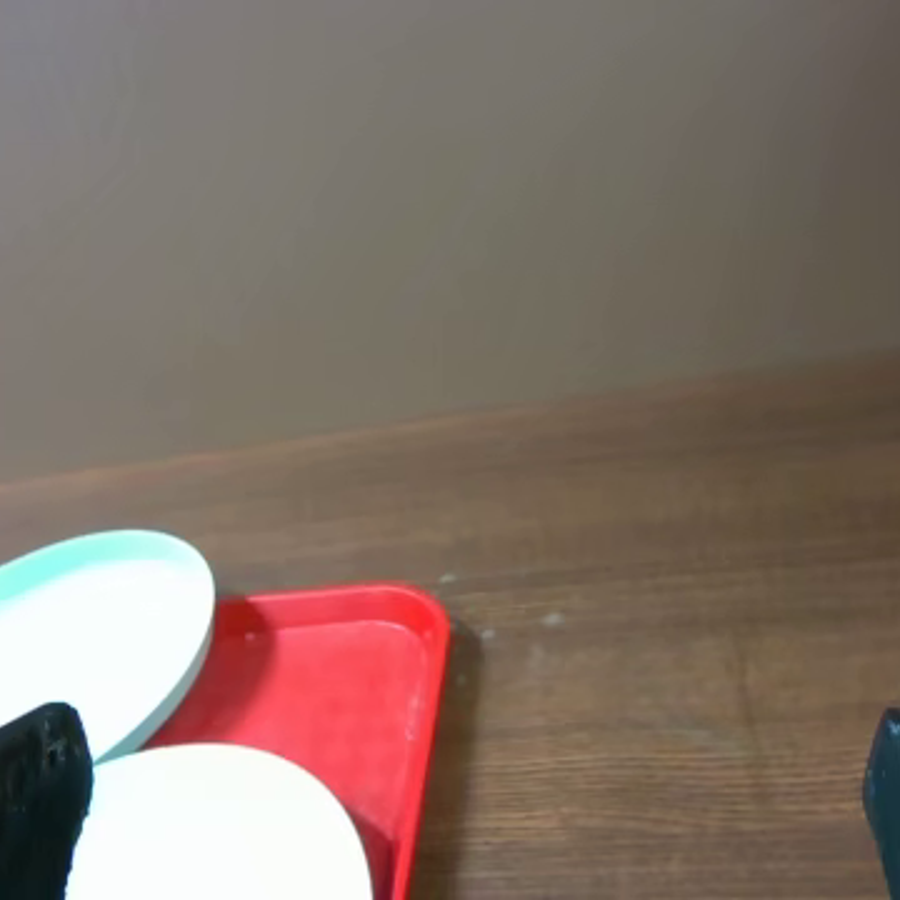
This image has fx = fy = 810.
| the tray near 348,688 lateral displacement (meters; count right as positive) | -0.060 |
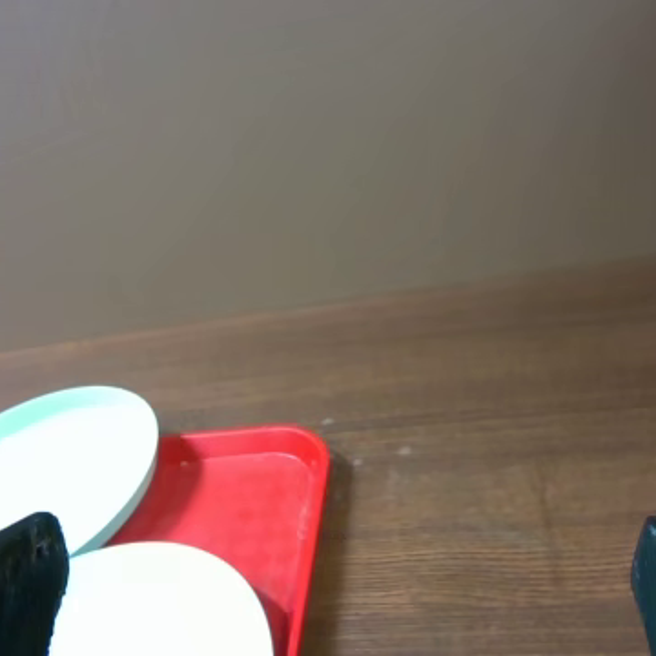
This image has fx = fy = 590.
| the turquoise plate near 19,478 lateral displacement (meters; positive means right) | -0.242 |
